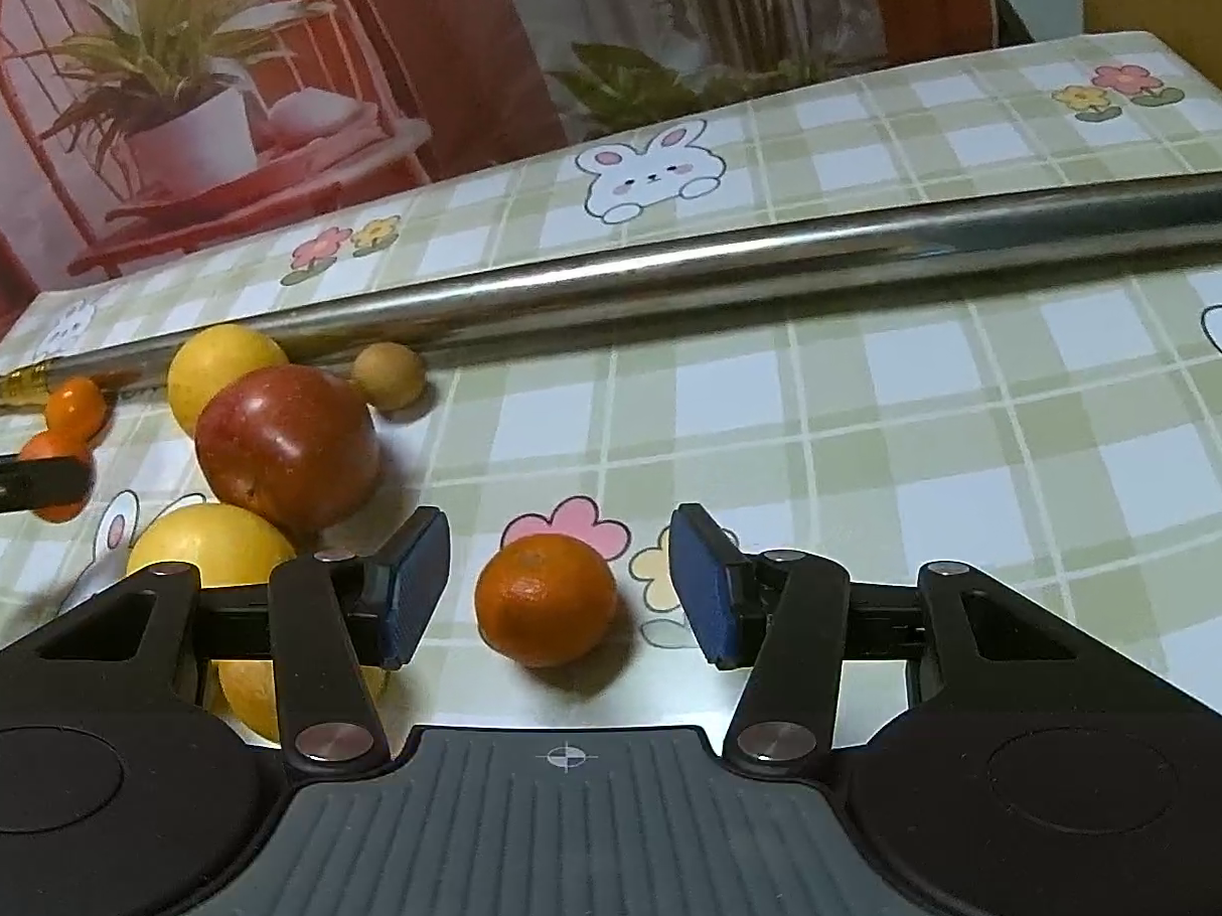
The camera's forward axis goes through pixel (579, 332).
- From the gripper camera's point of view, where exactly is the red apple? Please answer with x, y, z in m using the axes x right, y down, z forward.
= (-0.085, 0.030, 0.226)
